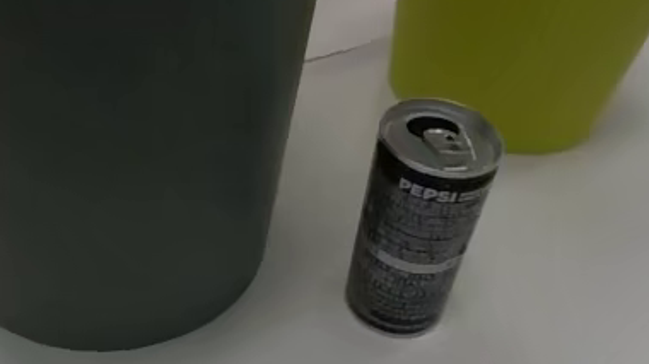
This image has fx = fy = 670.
Measured across, the can at (429, 182) comes to 0.049 m.
A ruler laid along the can at (429, 182) would read about 0.112 m.
The depth of the can at (429, 182) is 0.263 m.
